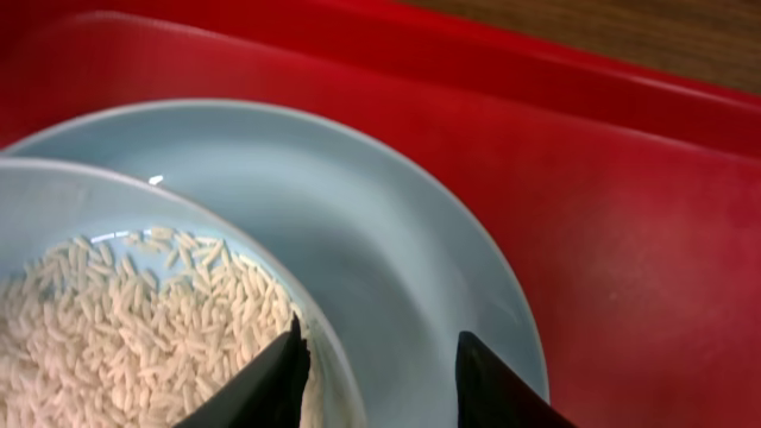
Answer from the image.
From the TCP, which is closer: the rice-filled bowl at pixel 49,226 or the plate at pixel 356,214? the plate
